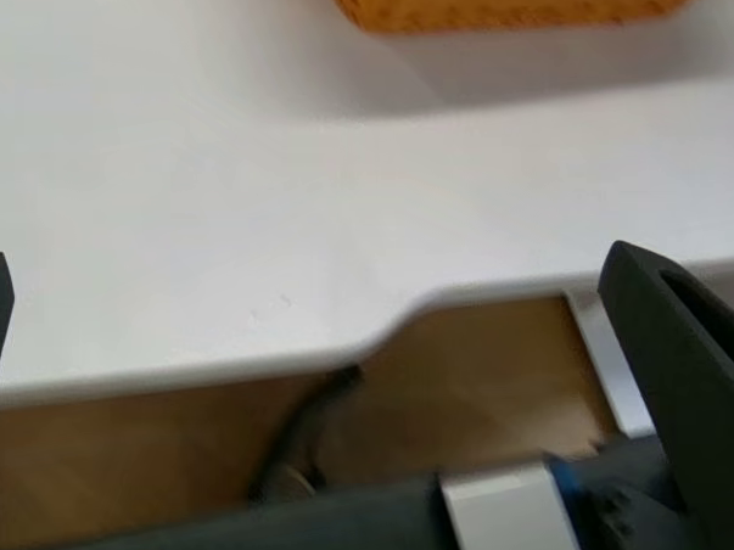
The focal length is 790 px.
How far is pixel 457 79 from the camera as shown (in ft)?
1.513

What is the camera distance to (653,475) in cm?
38.6

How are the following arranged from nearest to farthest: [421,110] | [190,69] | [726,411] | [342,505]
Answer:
[726,411], [342,505], [190,69], [421,110]

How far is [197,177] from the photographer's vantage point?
0.373 metres

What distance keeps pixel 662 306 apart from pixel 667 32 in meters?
0.488

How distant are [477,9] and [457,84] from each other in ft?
0.137

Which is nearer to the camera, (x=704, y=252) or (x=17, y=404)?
(x=17, y=404)

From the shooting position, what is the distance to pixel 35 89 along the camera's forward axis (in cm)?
36.4

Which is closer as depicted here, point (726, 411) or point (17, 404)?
point (726, 411)

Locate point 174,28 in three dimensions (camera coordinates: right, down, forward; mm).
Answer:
(-102, -130, 409)

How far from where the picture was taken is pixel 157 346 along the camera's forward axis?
1.073 ft

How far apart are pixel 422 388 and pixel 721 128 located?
543 millimetres

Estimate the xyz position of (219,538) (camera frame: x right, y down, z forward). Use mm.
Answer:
(-58, 104, 301)

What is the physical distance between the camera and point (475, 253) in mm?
409

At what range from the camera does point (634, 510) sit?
0.370 metres

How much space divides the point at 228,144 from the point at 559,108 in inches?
7.98

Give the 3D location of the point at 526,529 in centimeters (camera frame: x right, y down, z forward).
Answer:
(6.6, 10.8, 33.8)

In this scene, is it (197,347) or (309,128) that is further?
(309,128)

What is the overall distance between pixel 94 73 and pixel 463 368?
0.724 metres

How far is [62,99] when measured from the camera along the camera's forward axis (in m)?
0.366

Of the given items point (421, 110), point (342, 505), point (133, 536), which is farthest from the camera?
point (421, 110)

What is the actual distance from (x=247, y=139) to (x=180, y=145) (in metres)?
0.035

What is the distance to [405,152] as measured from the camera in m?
0.424
